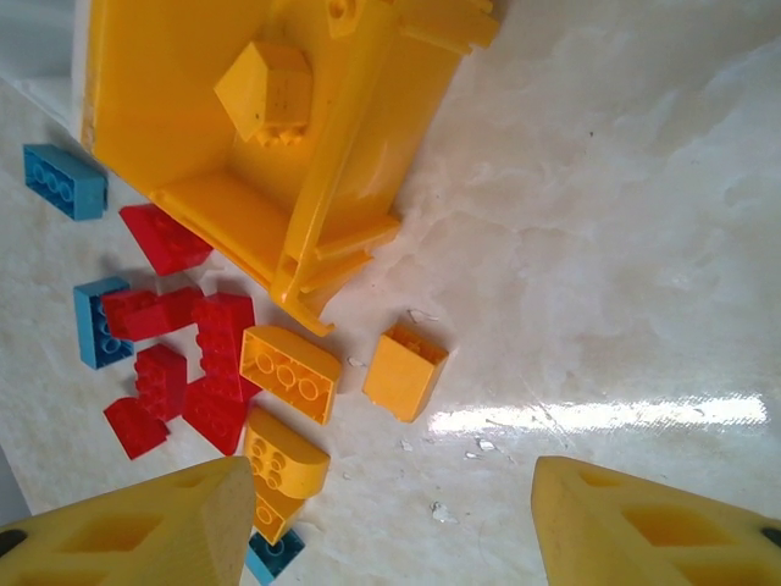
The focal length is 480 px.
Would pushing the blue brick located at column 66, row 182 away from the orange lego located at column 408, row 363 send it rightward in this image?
no
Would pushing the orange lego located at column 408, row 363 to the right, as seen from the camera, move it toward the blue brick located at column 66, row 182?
no
